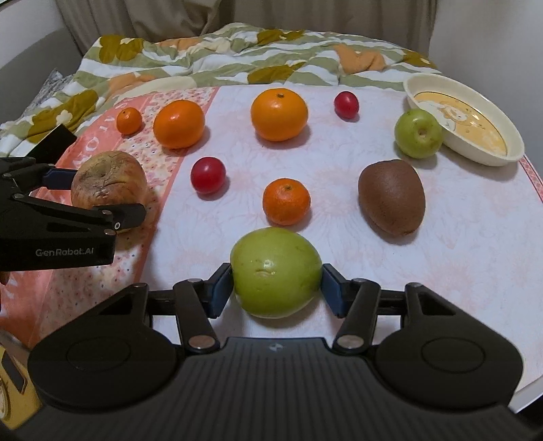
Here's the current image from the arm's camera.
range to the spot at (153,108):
32 cm
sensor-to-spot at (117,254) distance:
19 cm
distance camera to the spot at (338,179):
22 cm
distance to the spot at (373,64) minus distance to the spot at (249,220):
57 cm
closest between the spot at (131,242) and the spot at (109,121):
the spot at (131,242)
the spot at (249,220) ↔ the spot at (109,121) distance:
28 cm
